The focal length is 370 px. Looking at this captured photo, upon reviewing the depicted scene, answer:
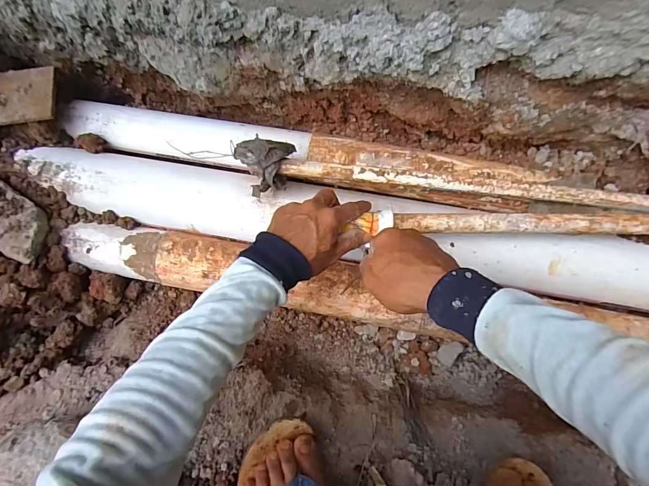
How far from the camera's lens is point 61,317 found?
21.50 inches

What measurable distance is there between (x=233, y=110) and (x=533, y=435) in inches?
25.94

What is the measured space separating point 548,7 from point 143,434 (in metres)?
0.530

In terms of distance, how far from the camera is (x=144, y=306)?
627mm

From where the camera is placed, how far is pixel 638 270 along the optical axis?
541 mm

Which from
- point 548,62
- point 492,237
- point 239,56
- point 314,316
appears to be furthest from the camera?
point 314,316

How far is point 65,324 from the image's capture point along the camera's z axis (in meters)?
0.548

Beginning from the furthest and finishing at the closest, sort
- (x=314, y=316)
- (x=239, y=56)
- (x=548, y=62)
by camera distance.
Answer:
1. (x=314, y=316)
2. (x=239, y=56)
3. (x=548, y=62)

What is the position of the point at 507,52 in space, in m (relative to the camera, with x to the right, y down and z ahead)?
(0.202, -0.211, 0.418)

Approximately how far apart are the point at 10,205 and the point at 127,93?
0.852 feet

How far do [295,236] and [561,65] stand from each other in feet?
1.160

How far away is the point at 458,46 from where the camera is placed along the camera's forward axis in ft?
1.408

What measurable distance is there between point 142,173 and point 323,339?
1.320 ft

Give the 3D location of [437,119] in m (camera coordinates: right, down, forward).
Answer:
(0.161, -0.177, 0.538)

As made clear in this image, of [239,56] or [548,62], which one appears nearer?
[548,62]

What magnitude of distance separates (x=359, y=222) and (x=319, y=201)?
0.192 ft

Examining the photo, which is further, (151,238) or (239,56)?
(151,238)

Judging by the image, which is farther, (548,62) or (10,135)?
(10,135)

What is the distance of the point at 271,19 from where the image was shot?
1.446 feet

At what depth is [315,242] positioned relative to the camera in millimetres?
408

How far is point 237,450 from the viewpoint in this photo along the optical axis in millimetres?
458

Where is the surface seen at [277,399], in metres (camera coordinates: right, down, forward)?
(-0.066, 0.218, 0.510)

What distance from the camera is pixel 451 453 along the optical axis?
507 millimetres
